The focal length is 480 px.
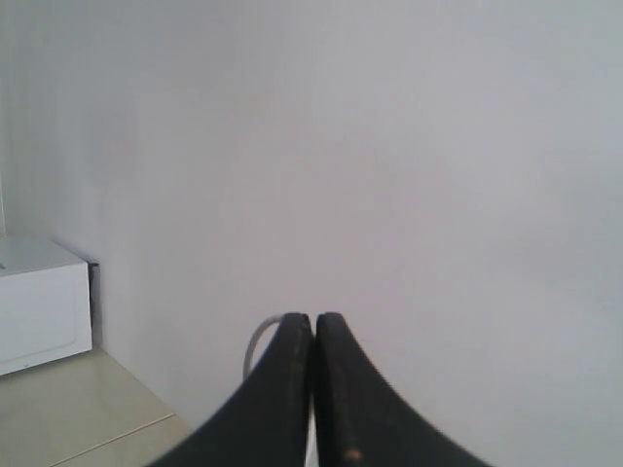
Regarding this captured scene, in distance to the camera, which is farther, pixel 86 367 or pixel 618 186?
pixel 86 367

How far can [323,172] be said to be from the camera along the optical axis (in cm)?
63.6

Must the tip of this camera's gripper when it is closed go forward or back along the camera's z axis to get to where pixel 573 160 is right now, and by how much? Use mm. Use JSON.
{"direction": "forward", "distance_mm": 298}

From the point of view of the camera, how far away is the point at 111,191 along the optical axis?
1140 millimetres

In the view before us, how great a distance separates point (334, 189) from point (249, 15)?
29.7 centimetres

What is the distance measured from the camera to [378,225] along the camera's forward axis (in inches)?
22.90

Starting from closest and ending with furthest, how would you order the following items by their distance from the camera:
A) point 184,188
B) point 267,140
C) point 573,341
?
point 573,341, point 267,140, point 184,188

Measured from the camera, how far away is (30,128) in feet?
4.944

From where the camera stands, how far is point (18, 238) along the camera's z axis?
151.9 cm

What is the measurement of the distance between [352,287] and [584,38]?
37.0cm

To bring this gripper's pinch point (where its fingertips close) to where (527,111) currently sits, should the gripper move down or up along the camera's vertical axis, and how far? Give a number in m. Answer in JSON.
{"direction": "up", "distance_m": 0.129}

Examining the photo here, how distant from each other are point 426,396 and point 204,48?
625 millimetres

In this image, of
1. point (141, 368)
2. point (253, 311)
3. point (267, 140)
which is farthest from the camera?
point (141, 368)

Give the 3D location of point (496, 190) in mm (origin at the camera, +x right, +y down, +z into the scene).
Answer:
(182, -25, 470)

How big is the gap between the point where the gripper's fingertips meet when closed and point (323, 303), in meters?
0.555

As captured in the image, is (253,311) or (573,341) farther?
(253,311)

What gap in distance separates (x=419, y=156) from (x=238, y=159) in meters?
0.340

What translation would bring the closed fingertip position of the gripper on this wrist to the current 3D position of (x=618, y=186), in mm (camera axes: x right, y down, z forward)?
(249, -57, 274)

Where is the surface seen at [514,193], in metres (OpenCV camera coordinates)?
(0.194, -0.021, 0.458)

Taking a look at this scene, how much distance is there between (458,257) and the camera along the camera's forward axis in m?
0.509

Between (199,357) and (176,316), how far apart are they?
101 millimetres

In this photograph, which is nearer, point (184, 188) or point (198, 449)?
point (198, 449)

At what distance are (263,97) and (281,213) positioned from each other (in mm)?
173

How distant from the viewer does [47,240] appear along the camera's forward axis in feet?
4.925

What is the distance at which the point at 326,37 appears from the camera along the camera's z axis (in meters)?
0.606

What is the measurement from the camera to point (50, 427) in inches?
39.19

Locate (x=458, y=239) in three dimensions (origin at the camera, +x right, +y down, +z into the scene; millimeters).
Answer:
(156, 26, 505)
